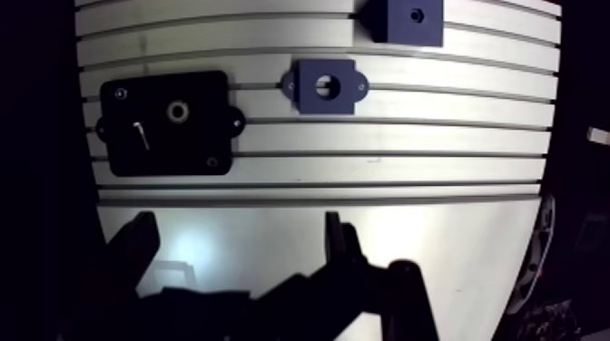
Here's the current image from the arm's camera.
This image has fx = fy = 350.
Prompt: depth check: point 366,41 beyond point 323,218? (yes/no)
Response: No.

Prompt: how far away is point 475,112 from the camera in this shot
Report lengths in centimeters. Leave out the unit.
Response: 48.8

Prompt: From this vantage point, how far off is point 195,243 (centimeters)? Leave out the unit.
Response: 54.7

Prompt: Would you say point 588,272 lies more than 100 cm from where the camera is? (yes/no)
Response: Yes.

Prompt: Depth reading at point 483,42 (centimeters)? Leave out the unit.
Response: 44.7

Prompt: Quick one: depth of point 339,134 (centimeters)? Leave out the unit.
Response: 50.0

